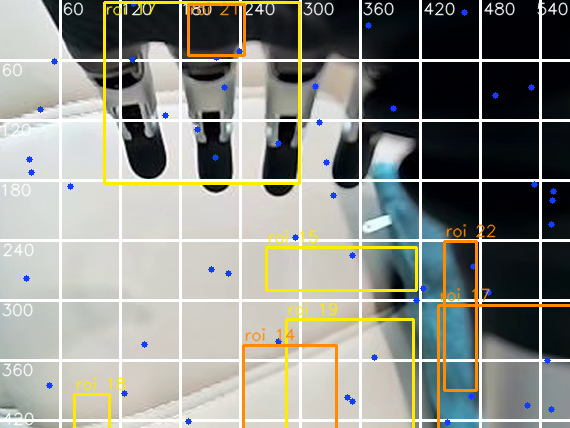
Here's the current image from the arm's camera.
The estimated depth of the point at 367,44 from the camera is 0.065 metres.
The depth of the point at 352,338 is 0.330 metres.
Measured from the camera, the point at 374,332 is 0.340 metres away.
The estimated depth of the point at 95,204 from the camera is 0.264 metres.
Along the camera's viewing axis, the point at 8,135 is 0.267 metres out.
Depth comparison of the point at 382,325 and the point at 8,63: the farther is the point at 382,325.
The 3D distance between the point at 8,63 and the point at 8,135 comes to 0.040 metres.
